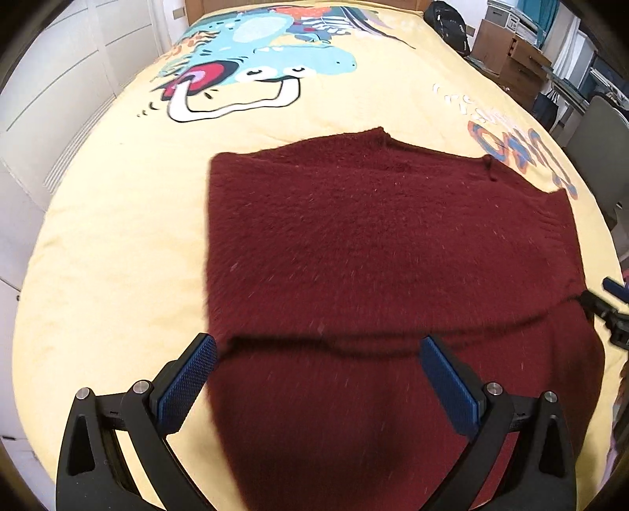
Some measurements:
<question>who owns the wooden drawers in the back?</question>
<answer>can't tell from the photo.</answer>
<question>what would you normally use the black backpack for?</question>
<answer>it's for carrying your things around on your back.</answer>
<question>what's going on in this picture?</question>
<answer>a robot gripper is over a bed with a yellow cartoon-print sheet, where a dark red piece of fabric lies partly folded, with another gripper reaching in from the right.</answer>
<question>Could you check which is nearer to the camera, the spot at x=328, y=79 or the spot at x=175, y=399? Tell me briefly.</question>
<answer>Looks like the spot at x=175, y=399.</answer>
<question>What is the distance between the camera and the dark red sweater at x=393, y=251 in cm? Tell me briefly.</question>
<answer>Maybe 16.9 cm.</answer>
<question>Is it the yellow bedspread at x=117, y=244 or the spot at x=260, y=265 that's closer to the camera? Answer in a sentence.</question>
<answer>The spot at x=260, y=265 is the nearer one.</answer>
